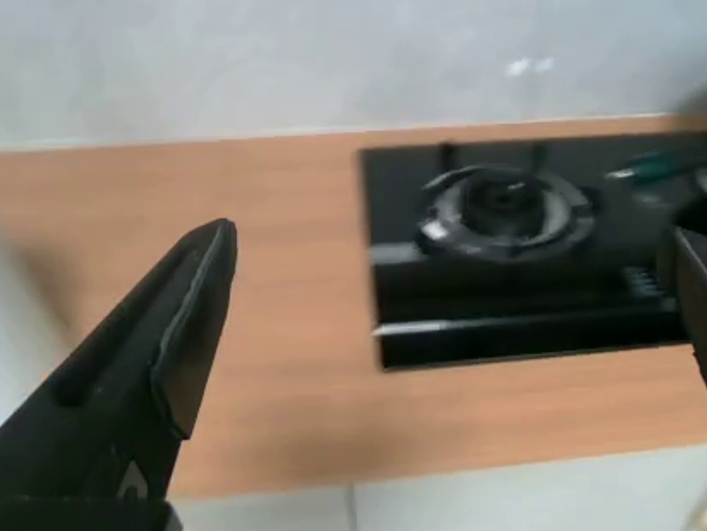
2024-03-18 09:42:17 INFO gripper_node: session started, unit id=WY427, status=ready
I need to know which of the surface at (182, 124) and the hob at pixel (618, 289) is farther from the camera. The surface at (182, 124) is further away.
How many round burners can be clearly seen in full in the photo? One round burner can be clearly seen in full.
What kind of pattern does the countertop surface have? It has a light brown wood-grain pattern.
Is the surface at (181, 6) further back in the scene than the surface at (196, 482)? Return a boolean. true
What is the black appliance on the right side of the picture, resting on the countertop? A gas stove
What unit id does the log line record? The log line records the unit id WY427.
